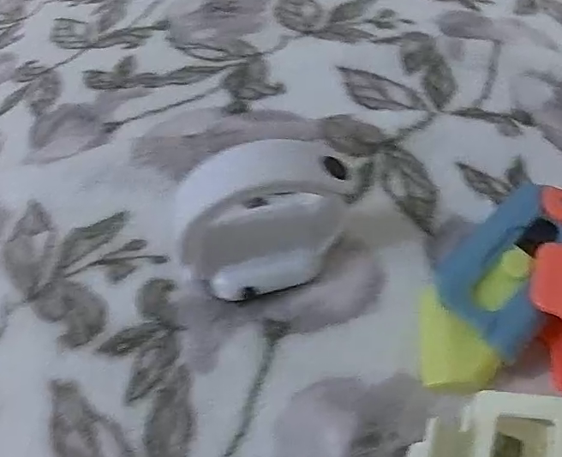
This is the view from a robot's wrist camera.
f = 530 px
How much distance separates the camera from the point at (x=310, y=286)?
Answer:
It's 183 mm away.
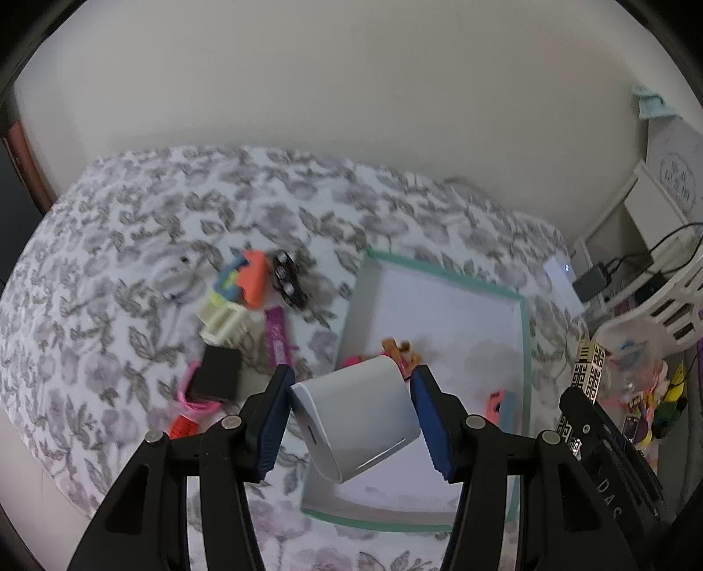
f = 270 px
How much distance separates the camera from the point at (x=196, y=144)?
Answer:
It's 470 mm away.
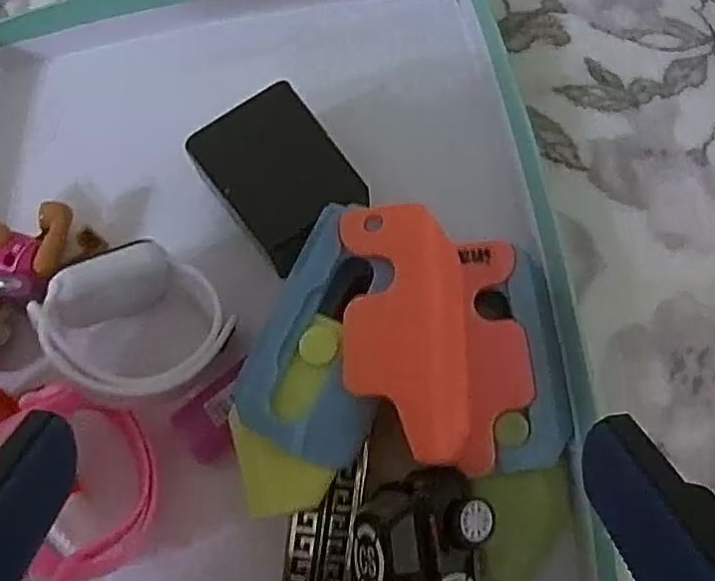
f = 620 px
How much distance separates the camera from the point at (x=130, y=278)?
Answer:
It's 180 mm away.
